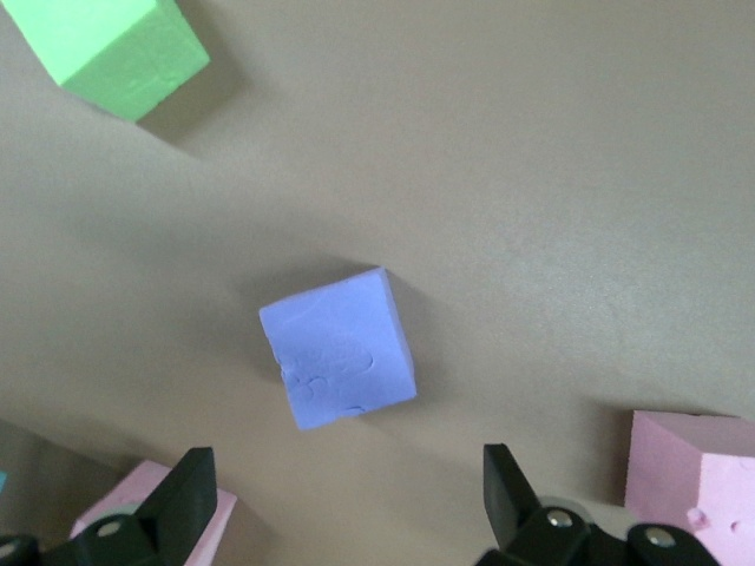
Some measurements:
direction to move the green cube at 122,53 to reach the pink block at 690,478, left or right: right
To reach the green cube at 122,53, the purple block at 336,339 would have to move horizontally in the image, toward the left.
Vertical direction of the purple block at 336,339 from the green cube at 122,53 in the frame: down
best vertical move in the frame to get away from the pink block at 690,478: up
